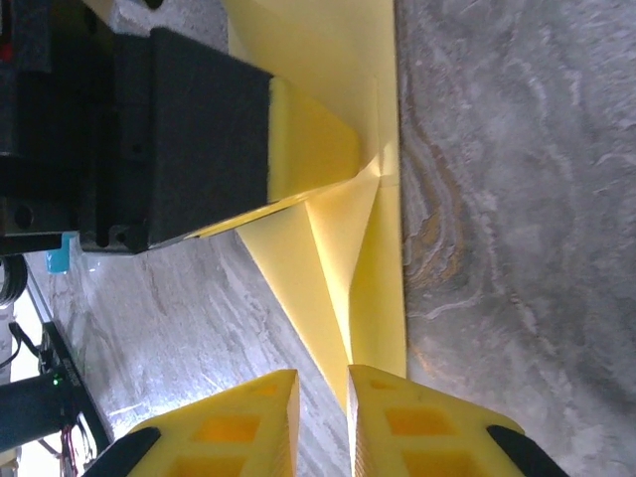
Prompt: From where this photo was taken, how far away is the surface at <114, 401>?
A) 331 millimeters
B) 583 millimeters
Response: A

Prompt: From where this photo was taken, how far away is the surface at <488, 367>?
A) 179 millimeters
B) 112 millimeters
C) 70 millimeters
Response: B

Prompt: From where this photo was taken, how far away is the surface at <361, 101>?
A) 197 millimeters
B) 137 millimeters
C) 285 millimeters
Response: B

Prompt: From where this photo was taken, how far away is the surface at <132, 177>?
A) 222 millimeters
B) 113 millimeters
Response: B

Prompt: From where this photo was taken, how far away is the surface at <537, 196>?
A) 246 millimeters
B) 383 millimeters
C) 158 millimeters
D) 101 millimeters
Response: D

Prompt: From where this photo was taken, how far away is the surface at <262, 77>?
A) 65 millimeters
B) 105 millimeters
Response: B

